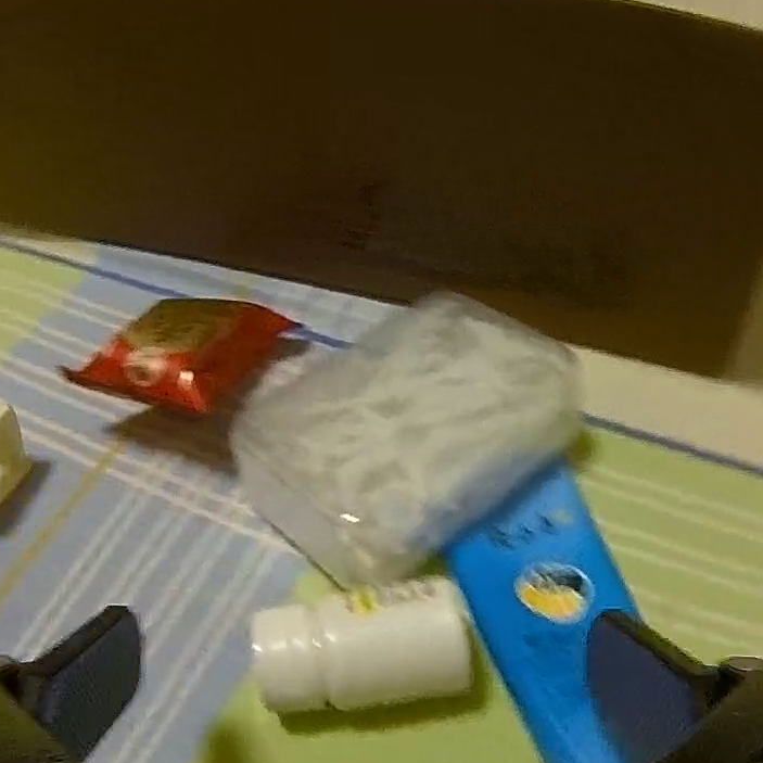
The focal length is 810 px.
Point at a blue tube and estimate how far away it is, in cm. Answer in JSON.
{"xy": [549, 597], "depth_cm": 19.1}
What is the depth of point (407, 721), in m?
0.18
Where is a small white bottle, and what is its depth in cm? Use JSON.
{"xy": [365, 640], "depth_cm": 17.3}
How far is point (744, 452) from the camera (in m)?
0.23
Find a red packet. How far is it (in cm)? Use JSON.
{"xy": [180, 353], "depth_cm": 22.5}
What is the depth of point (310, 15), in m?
0.20
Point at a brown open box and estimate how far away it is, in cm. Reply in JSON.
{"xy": [354, 130], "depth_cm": 22.2}
